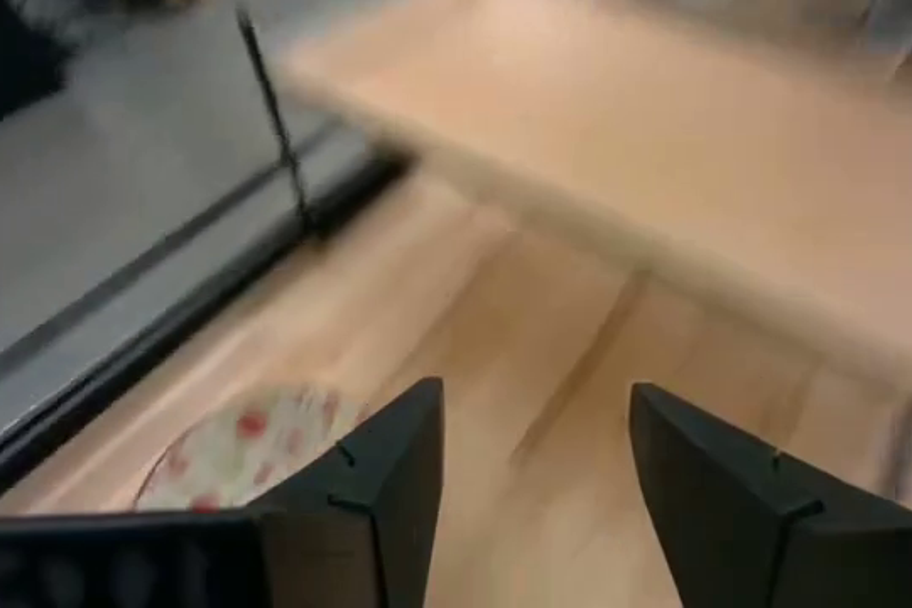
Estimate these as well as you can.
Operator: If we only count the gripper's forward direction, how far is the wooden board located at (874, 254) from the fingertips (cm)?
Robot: 14.3
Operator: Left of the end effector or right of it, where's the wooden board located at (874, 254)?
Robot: right
